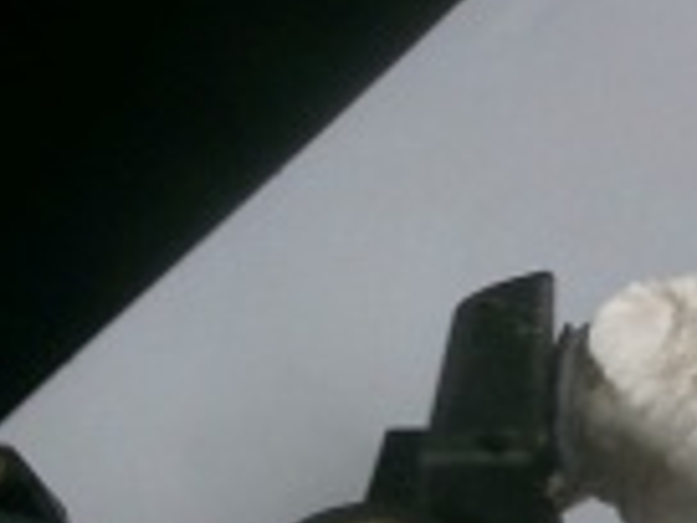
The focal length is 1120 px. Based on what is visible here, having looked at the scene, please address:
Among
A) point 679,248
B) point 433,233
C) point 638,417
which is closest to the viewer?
point 638,417

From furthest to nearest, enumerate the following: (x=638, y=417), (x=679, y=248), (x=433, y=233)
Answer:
(x=433, y=233) > (x=679, y=248) > (x=638, y=417)

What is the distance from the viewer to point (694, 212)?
347 millimetres

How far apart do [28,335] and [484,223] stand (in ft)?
2.251

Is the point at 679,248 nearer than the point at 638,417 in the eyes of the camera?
No

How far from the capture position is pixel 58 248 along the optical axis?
100.4cm

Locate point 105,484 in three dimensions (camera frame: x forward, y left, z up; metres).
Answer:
(0.451, 0.092, -0.087)

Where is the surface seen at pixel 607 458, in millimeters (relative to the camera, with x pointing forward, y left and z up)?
(95, -23, -17)

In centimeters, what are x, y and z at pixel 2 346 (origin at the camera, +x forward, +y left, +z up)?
(100.9, 28.7, -7.4)

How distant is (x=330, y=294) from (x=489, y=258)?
7.5cm

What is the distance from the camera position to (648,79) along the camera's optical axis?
41.1 centimetres

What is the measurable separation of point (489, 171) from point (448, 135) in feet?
0.142

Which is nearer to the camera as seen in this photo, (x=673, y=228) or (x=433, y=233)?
(x=673, y=228)

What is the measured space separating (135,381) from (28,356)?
56.3cm

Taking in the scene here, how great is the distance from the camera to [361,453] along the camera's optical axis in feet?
1.211

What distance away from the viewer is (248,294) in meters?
0.482

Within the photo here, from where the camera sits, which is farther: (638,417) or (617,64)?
(617,64)

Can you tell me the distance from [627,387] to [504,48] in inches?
16.34

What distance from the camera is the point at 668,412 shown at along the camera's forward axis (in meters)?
0.091

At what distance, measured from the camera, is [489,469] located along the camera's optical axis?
0.075m

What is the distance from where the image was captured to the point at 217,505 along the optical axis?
39.9cm

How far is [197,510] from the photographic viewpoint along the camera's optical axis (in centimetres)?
40.5

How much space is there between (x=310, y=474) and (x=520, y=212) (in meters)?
0.120
